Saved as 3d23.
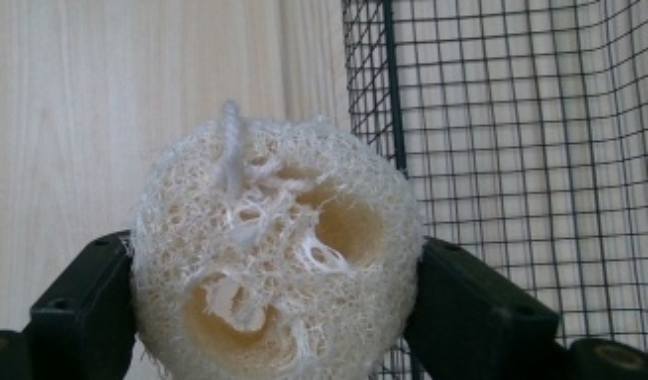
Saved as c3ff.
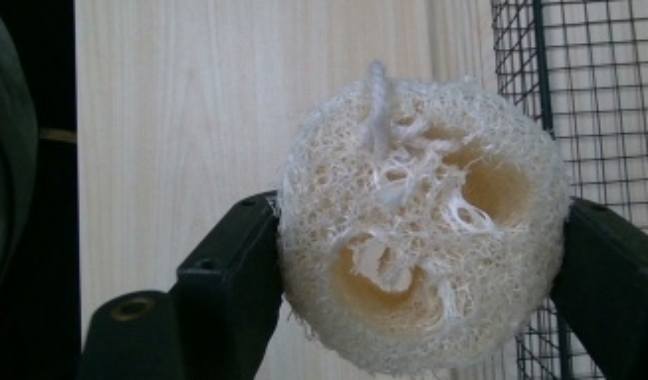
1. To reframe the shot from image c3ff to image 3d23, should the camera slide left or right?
right
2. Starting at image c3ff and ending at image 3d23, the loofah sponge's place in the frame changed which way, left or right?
left
